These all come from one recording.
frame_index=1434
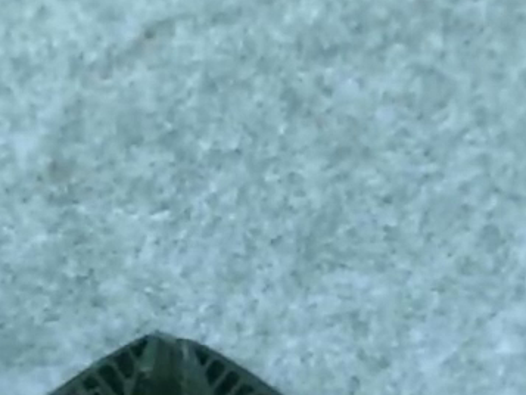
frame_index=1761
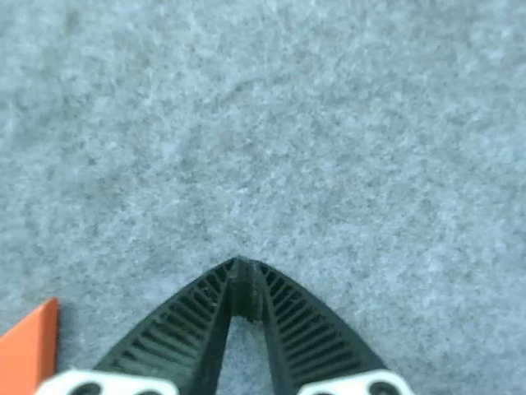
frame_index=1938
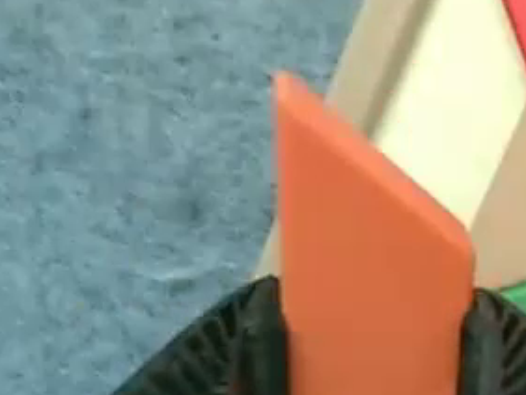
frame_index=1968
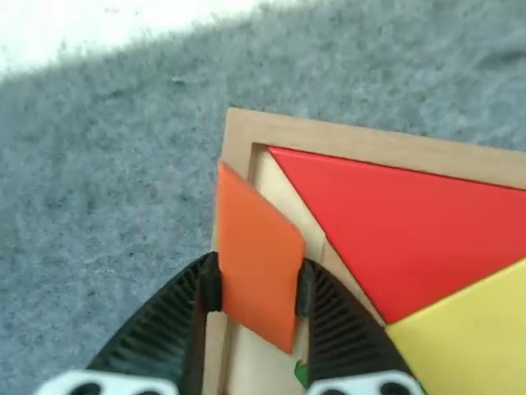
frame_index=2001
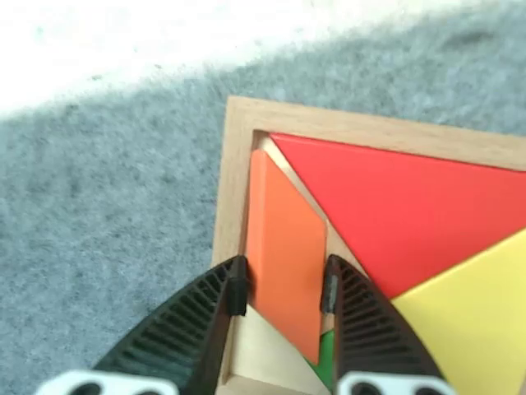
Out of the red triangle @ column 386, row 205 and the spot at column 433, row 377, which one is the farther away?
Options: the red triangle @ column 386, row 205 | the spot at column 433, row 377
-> the red triangle @ column 386, row 205
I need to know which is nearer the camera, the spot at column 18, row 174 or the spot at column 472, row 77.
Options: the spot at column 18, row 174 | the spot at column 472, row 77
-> the spot at column 472, row 77
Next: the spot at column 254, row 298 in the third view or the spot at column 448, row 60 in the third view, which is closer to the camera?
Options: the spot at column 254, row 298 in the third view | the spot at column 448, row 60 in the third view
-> the spot at column 254, row 298 in the third view
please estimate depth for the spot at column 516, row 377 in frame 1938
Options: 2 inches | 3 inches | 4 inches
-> 4 inches
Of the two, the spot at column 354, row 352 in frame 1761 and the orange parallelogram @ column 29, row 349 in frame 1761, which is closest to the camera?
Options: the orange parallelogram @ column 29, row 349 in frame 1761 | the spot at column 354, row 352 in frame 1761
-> the spot at column 354, row 352 in frame 1761
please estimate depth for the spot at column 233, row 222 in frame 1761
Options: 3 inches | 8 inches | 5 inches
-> 5 inches
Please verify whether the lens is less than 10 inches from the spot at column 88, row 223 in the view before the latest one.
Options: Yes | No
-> Yes
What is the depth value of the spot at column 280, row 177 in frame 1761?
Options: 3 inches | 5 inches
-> 5 inches
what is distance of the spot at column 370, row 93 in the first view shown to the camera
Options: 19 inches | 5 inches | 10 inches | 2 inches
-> 5 inches
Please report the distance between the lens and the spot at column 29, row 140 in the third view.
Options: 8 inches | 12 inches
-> 8 inches
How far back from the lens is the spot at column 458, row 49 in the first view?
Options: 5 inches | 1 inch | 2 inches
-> 5 inches
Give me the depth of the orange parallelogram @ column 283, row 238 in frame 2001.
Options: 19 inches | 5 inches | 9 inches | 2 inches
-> 5 inches
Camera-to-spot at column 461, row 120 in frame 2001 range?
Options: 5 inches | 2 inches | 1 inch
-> 5 inches
